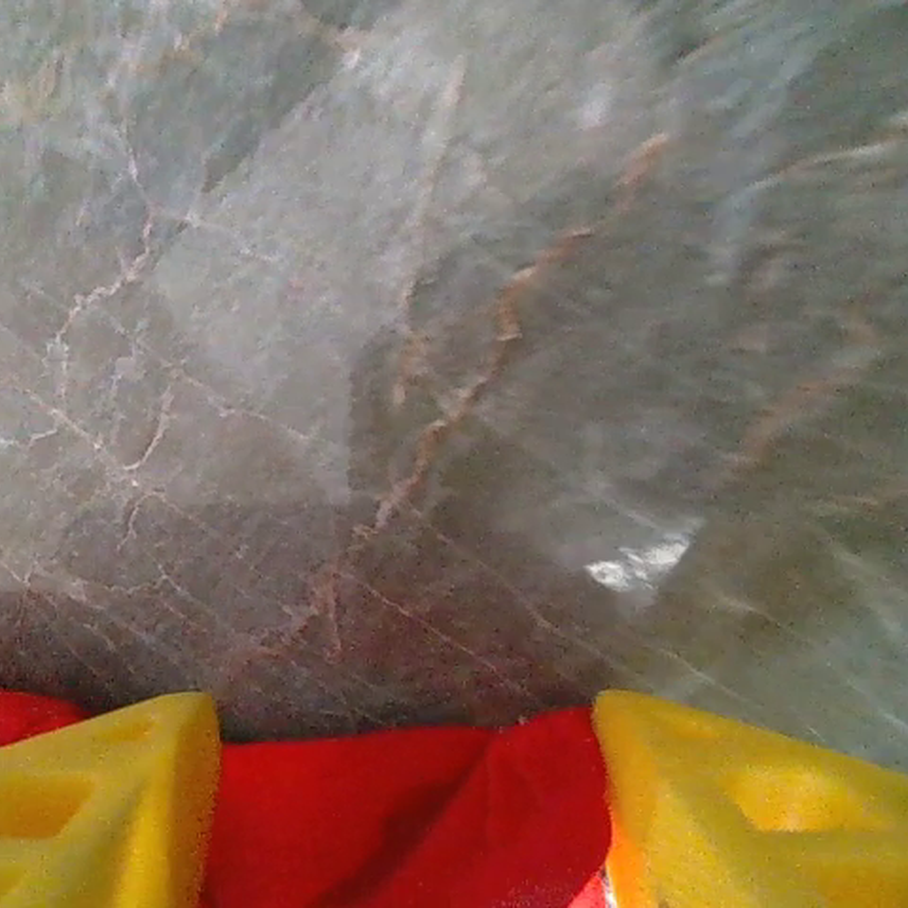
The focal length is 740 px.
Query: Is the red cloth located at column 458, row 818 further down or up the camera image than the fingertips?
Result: down
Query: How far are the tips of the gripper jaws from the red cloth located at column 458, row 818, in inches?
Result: 0.6 inches
